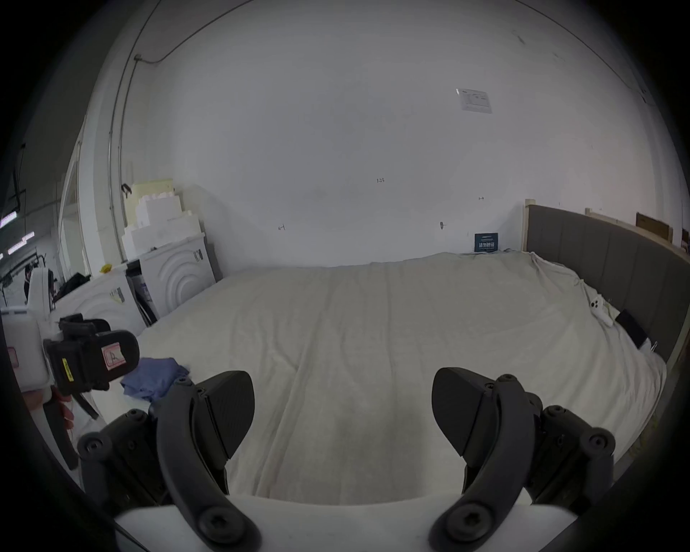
* **depth margin point <360, 253> over point <342, 446>:** 38.2 inches
* **more distant: point <318, 407> or point <379, 160>:** point <379, 160>
* **point <408, 251> depth value:** 47.0 inches
